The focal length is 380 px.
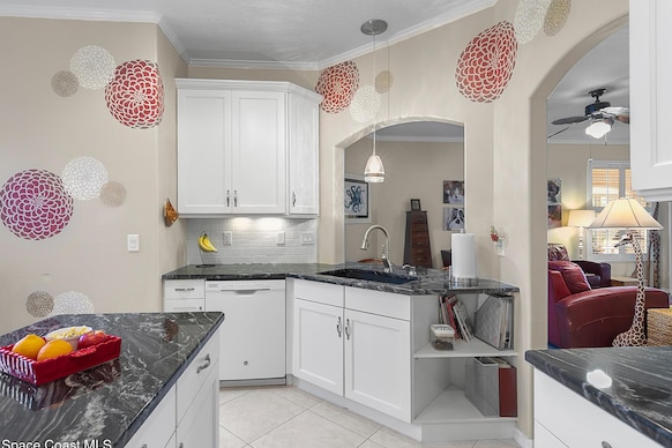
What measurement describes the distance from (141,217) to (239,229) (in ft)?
3.03

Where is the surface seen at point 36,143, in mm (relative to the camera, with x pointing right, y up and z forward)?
(-2104, 563, 2563)

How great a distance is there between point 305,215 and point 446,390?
177cm

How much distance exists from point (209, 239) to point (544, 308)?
8.76ft

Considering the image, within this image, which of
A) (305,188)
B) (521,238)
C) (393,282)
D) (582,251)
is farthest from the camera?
(582,251)

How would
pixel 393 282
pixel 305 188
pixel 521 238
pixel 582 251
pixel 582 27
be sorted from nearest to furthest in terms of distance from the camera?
pixel 582 27 < pixel 521 238 < pixel 393 282 < pixel 305 188 < pixel 582 251

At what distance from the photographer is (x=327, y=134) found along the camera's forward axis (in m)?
3.45

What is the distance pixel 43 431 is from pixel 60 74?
270 centimetres

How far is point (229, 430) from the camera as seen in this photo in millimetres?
2379

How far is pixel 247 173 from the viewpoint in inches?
124

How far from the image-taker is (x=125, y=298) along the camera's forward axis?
8.77 feet

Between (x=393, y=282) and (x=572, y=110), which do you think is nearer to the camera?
(x=393, y=282)

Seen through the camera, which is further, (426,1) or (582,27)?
(426,1)

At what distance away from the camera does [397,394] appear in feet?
7.70

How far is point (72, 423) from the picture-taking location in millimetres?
783

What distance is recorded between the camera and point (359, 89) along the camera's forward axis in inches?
129

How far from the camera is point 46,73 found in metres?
2.56

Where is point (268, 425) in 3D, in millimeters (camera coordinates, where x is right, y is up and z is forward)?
(-443, -1313, 2445)

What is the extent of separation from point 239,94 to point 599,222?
3209 mm

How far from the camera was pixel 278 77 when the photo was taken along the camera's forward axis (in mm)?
3513

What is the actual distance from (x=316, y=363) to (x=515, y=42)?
252 cm

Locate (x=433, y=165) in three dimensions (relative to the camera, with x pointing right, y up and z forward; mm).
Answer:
(1558, 937, 6069)

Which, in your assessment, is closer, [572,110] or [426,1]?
[426,1]
